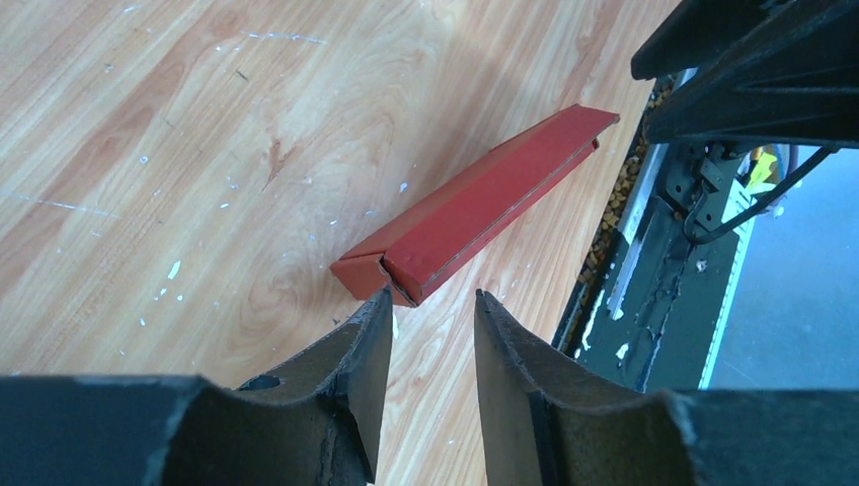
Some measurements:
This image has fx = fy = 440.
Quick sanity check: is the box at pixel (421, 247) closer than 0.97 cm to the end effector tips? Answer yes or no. No
